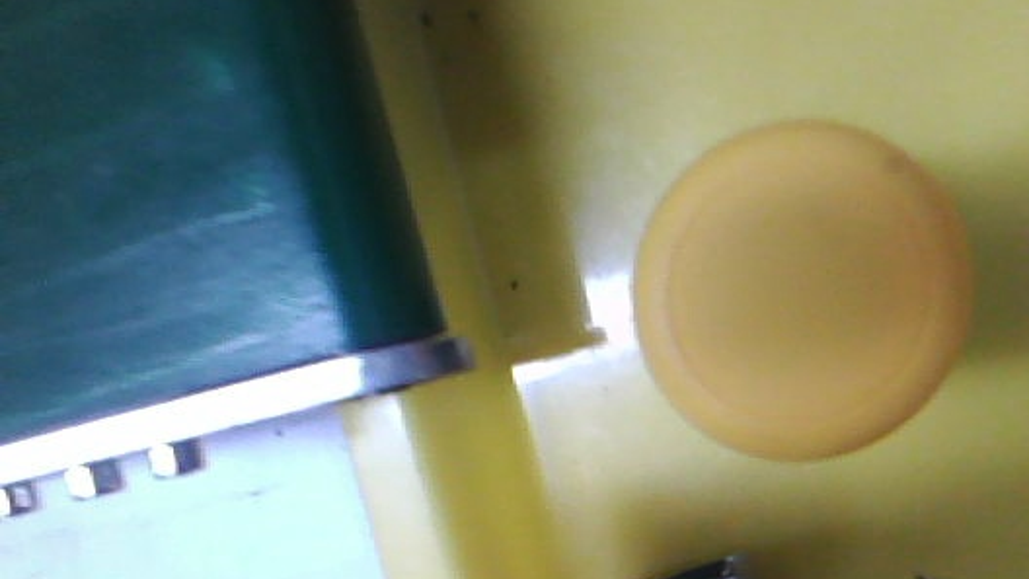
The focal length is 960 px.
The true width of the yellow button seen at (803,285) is 1.5 inches.
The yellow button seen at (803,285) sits 4.4 inches from the camera.
